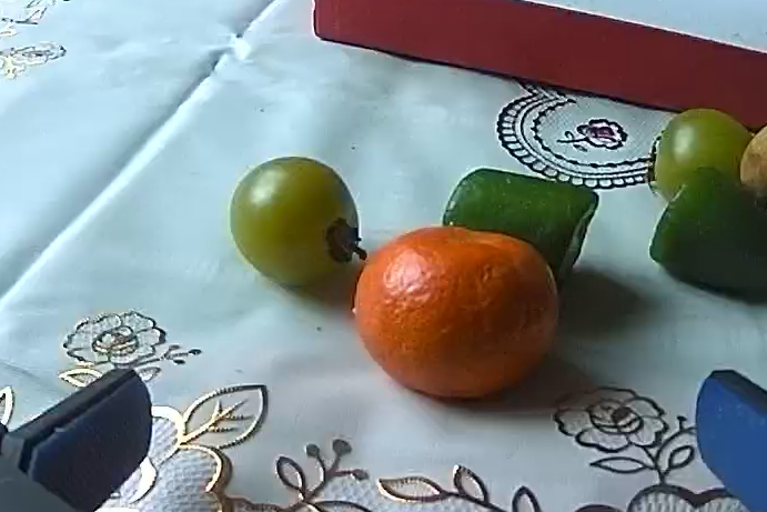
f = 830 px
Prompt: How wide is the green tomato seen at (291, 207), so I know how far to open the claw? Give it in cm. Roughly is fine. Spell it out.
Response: three centimetres

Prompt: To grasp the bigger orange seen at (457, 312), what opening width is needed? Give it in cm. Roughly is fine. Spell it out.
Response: four centimetres

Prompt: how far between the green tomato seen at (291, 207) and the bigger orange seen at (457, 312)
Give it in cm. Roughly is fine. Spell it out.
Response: six centimetres

